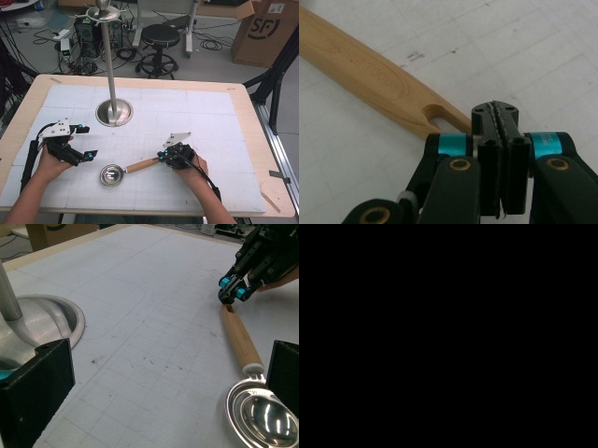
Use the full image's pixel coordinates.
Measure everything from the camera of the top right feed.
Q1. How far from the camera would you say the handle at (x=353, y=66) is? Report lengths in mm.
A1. 117 mm

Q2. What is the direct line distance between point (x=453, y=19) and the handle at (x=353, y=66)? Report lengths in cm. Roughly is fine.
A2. 7 cm

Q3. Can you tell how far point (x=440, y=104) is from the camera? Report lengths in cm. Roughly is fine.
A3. 11 cm

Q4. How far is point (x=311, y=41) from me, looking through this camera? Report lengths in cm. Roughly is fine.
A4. 12 cm

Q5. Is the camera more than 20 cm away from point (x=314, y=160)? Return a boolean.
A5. false

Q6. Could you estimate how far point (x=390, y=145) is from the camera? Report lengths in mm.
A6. 119 mm

